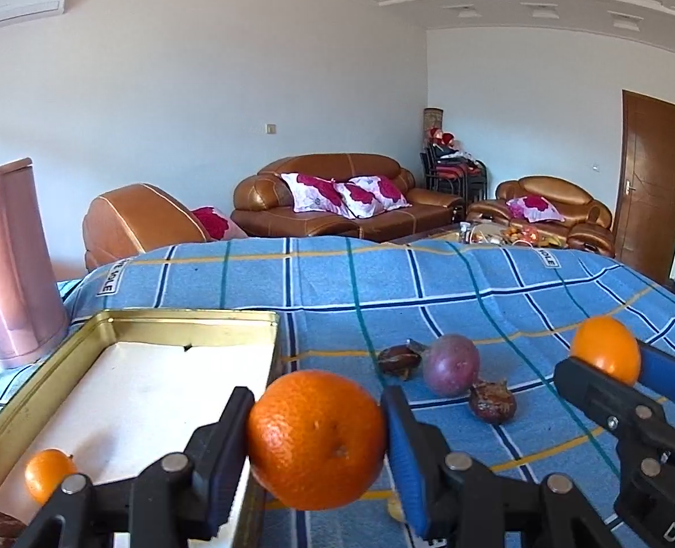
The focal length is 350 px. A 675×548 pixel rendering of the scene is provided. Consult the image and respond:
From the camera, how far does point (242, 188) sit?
2608 millimetres

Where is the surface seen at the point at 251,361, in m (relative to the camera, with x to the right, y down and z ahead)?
(-0.076, 0.077, 0.295)

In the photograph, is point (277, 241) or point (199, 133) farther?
point (199, 133)

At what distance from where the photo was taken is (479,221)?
118.66 inches

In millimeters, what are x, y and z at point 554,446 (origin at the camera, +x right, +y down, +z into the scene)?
(170, 126, 206)

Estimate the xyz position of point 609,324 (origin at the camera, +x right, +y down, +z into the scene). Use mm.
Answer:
(118, 18, 116)

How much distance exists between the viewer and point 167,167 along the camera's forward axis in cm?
224.5

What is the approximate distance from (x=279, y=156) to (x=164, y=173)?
1036mm

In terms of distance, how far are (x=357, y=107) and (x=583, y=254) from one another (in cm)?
338.2

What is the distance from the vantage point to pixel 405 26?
3594mm

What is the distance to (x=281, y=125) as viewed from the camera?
2.83 m

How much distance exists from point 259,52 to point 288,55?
0.30m

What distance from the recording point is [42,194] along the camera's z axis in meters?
1.62

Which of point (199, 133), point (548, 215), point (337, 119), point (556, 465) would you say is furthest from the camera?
point (337, 119)

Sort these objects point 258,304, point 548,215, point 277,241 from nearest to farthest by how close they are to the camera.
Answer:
point 258,304 → point 277,241 → point 548,215

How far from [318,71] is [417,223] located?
1.72 m

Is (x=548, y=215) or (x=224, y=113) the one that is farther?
(x=548, y=215)

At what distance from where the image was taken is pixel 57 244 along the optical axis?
177.8cm

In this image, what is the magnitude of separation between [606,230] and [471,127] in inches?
81.56

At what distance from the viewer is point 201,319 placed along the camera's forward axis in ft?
1.00

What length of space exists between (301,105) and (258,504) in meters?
3.24

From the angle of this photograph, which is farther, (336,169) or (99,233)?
(336,169)

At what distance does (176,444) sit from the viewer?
20.5 cm
